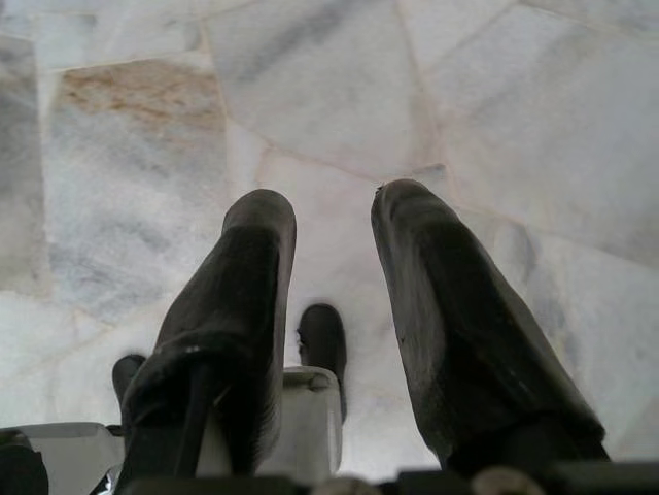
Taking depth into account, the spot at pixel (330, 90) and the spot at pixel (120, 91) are 13.3 inches apart.
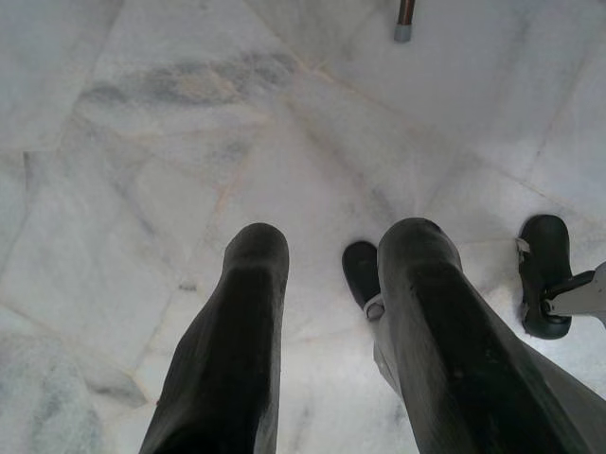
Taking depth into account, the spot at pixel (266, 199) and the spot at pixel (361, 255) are 7.0 inches apart.
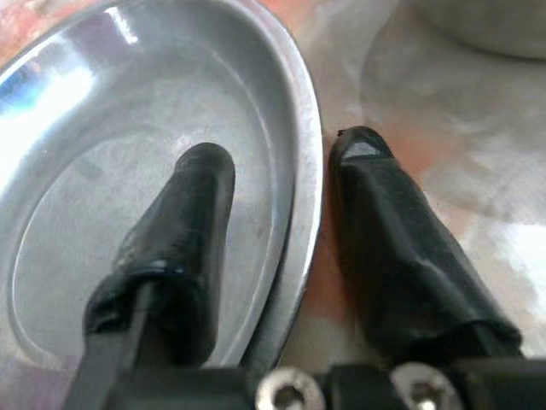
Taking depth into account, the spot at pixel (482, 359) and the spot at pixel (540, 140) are 2.2 inches apart.
